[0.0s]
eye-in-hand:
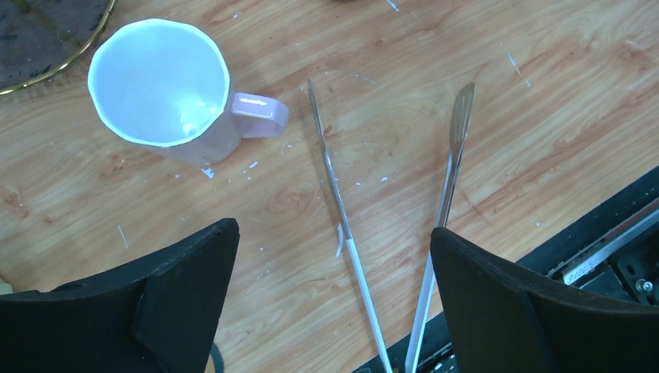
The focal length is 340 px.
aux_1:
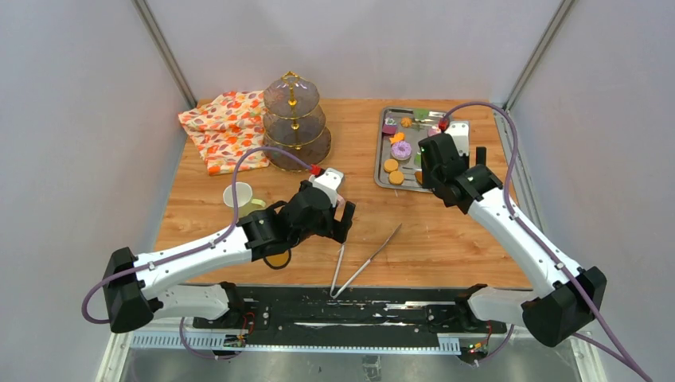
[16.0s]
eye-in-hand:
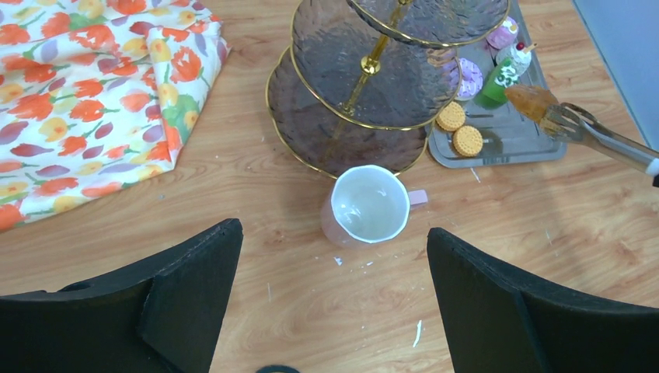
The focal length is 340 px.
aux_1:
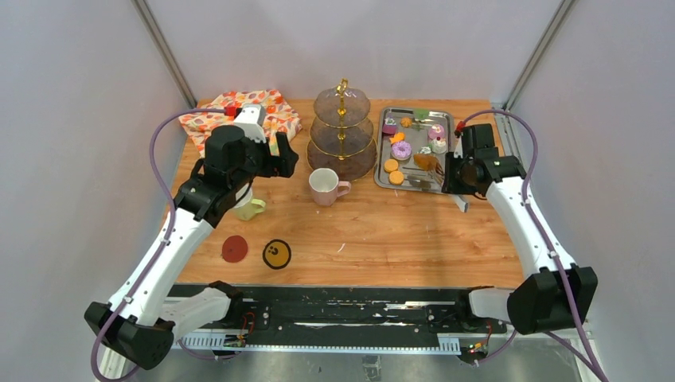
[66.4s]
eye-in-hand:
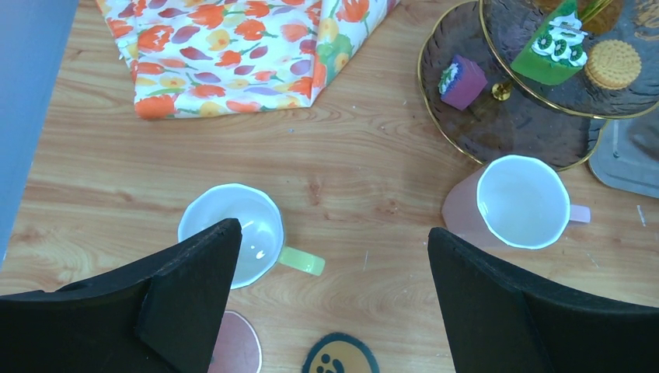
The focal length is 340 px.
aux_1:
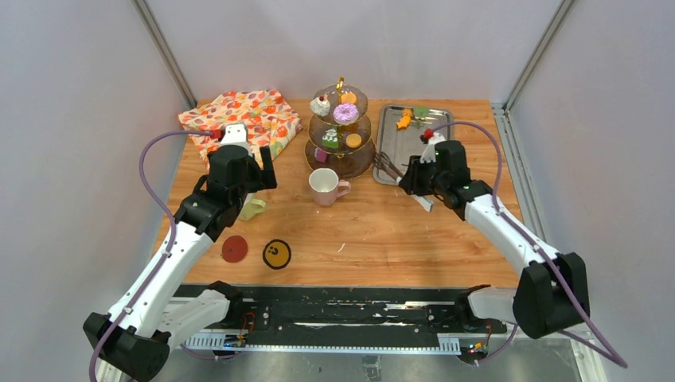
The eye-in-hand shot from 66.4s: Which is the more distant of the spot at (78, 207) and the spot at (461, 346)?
the spot at (78, 207)
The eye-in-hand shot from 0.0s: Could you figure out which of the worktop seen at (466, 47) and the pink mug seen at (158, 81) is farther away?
the worktop
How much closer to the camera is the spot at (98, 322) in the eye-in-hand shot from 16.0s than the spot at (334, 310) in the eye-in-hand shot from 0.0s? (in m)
0.249m
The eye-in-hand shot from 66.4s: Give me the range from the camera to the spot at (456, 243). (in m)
0.117m
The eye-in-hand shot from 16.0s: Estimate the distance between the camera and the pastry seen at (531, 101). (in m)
0.481m
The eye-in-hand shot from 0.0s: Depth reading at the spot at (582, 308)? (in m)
0.061m
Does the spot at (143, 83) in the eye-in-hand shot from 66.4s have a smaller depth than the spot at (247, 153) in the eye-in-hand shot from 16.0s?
yes
